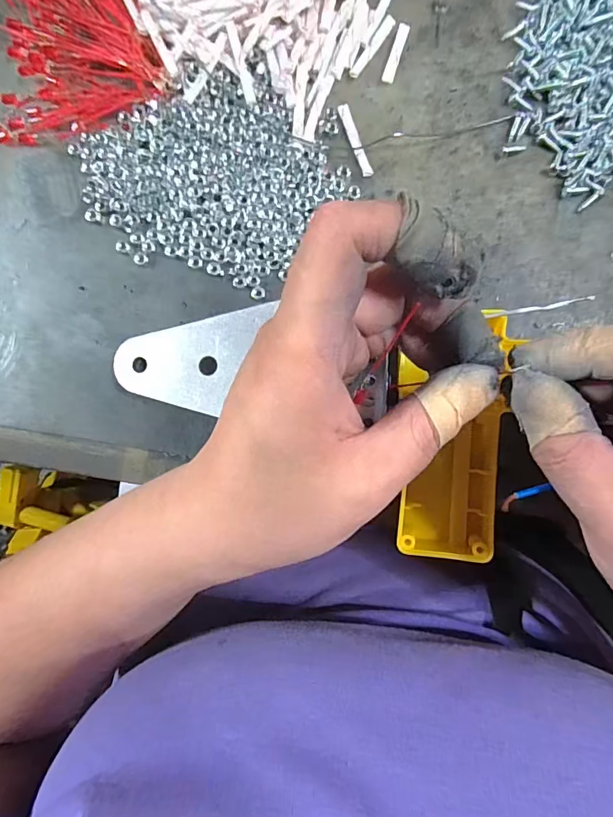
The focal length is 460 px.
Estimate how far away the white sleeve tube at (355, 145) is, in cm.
23.8
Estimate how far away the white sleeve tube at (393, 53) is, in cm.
23.8
